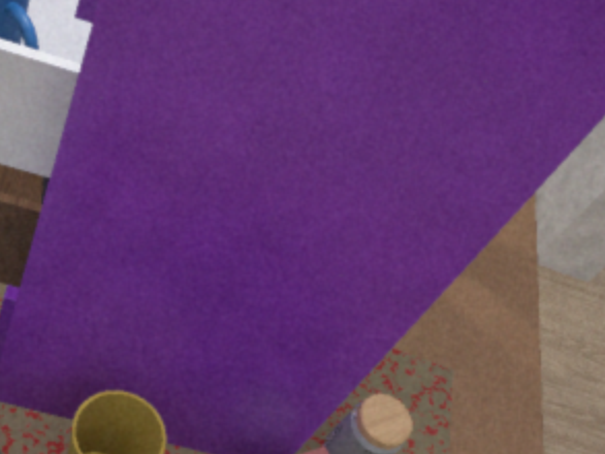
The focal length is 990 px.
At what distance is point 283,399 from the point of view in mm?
898

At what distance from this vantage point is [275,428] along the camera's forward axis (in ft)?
3.089

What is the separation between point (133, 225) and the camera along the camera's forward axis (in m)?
0.718

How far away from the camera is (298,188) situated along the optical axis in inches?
26.67

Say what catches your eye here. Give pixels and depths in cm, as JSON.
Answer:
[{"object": "cup", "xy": [112, 446], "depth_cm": 93.5}]

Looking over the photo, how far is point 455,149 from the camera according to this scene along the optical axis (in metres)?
0.642
